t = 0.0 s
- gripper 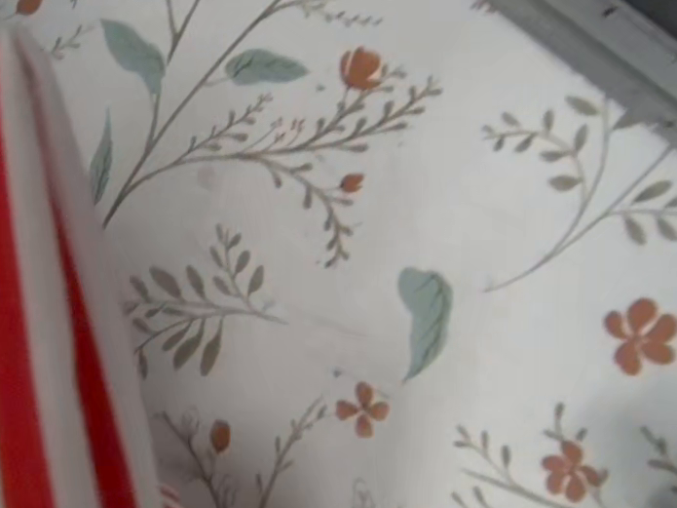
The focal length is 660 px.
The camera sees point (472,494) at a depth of 7.4 inches.
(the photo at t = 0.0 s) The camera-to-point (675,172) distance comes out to 7.9 inches.
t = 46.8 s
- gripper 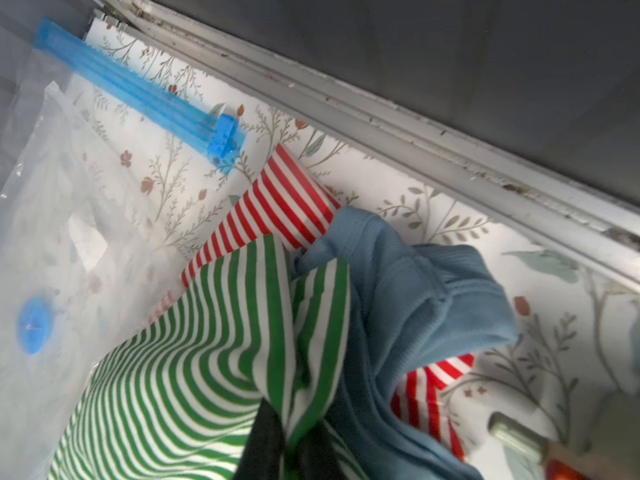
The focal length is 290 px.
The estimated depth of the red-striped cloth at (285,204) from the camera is 7.1 inches.
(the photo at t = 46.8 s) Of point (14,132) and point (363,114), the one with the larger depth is point (14,132).
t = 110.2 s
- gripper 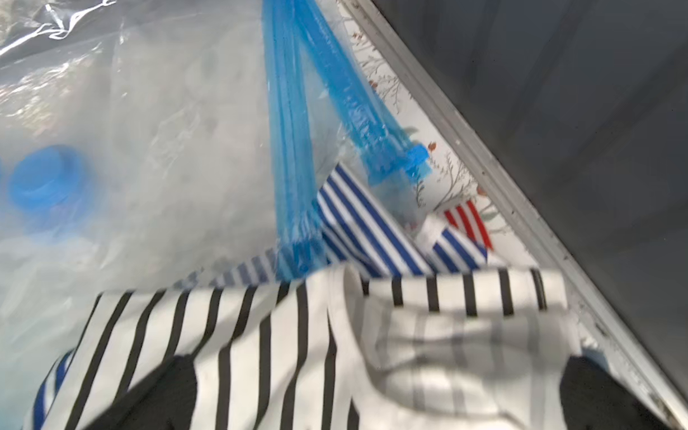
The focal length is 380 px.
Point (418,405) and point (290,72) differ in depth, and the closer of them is point (418,405).
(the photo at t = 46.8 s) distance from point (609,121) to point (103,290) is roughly 14.2 inches
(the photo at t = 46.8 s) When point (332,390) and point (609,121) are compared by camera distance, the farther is point (609,121).
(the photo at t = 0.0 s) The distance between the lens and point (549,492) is 7.5 inches.
